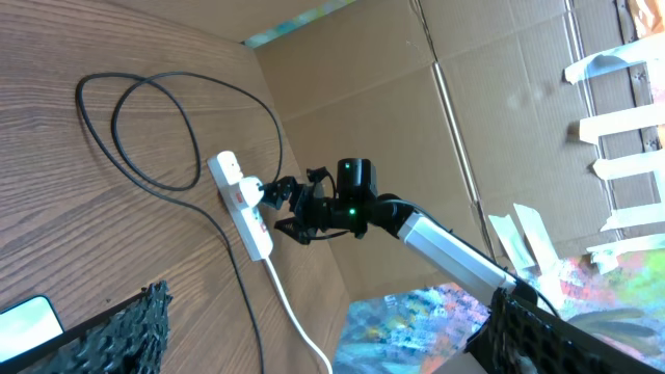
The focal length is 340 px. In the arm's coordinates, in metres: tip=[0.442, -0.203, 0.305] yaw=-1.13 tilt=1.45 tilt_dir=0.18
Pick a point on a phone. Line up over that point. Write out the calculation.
Phone: at (31, 326)
Going straight down, the gripper lands: left of the image
Error right in the image ≈ 0.064 m
Error up in the image ≈ 0.079 m
Image right, in the arm's axes = (cos(yaw), sin(yaw)) = (cos(-1.13), sin(-1.13)) = (0.427, -0.904)
Image up, in the arm's axes = (-sin(yaw), cos(yaw)) = (0.904, 0.427)
Move = error right · image right + error up · image up = 0.064 · (0.427, -0.904) + 0.079 · (0.904, 0.427) = (0.099, -0.024) m
Goal = tip + move = (0.442, -0.203) + (0.099, -0.024) = (0.541, -0.227) m
Length of the move = √(0.099² + (-0.024)²) = 0.102 m
Lined up before the move (within 0.02 m)? 0.102 ≥ 0.02, so no
